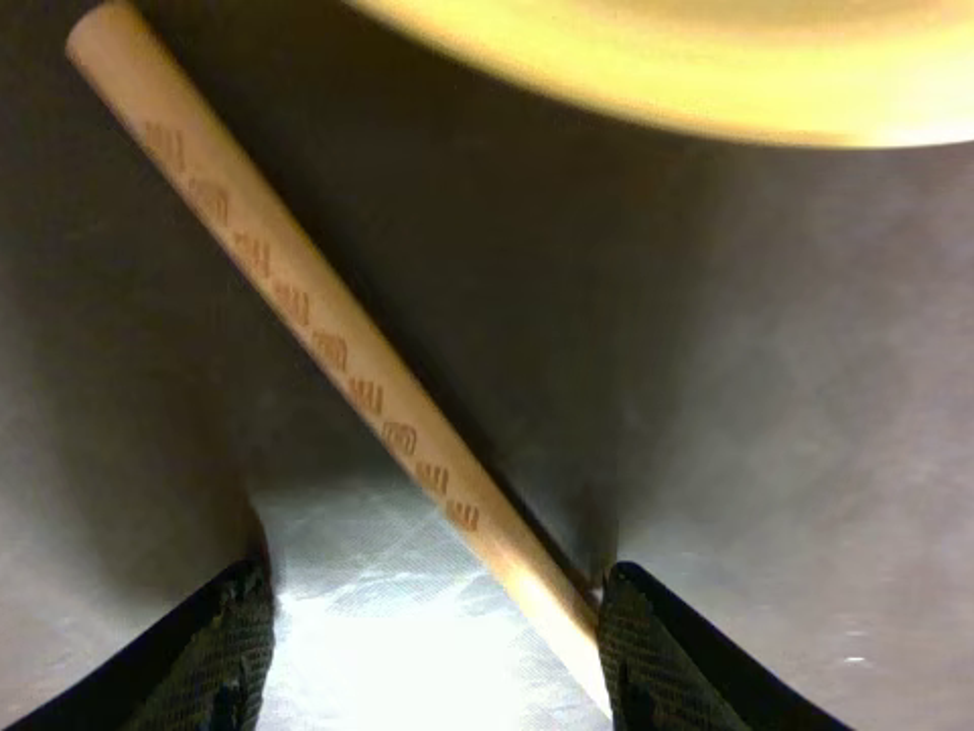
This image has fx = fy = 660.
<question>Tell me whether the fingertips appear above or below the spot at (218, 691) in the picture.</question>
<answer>In the picture, the fingertips are above the spot at (218, 691).</answer>
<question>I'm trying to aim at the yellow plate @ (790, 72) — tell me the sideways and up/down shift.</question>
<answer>That's 43mm right and 69mm up.</answer>
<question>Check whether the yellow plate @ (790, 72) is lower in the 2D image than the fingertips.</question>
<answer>No.</answer>
